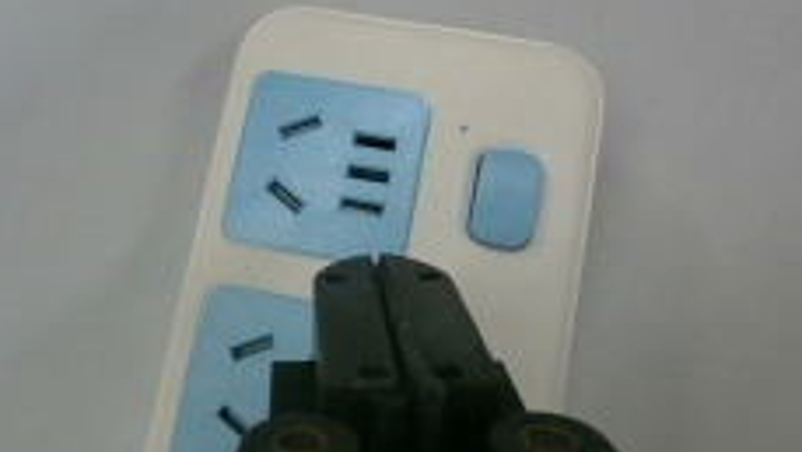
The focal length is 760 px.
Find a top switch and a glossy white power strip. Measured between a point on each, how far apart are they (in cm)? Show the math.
Top switch: at (509, 173), depth ≈ 13.9 cm
Glossy white power strip: at (509, 89), depth ≈ 14.3 cm
Offset across the image ≈ 1.6 cm
Depth offset = 14.3 - 13.9 = 0.4 cm
Distance = √(offset across the image² + depth offset²) = √(1.6² + 0.4²) = 1.6 cm
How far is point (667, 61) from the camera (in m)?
0.172
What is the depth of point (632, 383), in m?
0.159
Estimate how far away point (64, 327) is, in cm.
17.0
